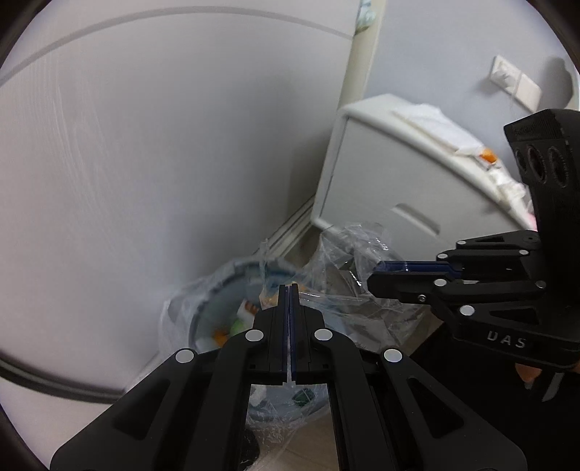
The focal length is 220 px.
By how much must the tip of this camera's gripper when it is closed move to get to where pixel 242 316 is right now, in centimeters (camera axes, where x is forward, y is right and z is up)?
(22.1, -7.6, -10.3)

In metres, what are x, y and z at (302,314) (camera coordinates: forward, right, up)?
(0.093, 0.007, -0.035)

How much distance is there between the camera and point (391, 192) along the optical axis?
1.103 feet

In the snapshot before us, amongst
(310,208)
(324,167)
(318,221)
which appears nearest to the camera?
(324,167)

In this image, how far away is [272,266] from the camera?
14.00 inches

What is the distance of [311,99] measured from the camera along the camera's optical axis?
0.42 metres

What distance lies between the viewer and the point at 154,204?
24.3cm

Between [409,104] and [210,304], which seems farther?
[409,104]

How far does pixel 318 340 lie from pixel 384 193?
33.2 centimetres

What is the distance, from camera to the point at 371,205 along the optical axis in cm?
37.9

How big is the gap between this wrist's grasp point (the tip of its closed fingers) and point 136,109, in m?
0.22

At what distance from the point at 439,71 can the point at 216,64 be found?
1.867 ft

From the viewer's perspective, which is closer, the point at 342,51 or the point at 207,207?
the point at 207,207

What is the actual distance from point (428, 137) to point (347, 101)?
387 millimetres

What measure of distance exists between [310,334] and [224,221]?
0.35m

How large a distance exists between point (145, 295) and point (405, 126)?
1.599 feet

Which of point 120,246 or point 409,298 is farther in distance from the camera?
point 120,246

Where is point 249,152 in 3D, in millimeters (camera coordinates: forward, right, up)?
(355, -64, 138)

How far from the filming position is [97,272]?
0.20 m

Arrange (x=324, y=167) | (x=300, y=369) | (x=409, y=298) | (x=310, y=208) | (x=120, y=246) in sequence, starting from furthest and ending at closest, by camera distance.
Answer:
(x=310, y=208) → (x=324, y=167) → (x=120, y=246) → (x=409, y=298) → (x=300, y=369)

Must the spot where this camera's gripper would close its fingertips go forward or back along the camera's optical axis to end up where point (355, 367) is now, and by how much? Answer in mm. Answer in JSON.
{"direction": "back", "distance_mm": 73}

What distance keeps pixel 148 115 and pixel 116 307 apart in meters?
0.27

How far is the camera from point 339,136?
1.088ft

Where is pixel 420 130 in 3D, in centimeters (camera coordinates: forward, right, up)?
(27.5, 20.7, 16.1)

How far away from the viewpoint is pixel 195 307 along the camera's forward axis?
28.4 centimetres

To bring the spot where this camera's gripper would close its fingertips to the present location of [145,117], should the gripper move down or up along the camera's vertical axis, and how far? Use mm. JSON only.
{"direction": "up", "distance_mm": 154}

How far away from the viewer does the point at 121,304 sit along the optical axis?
0.26 metres
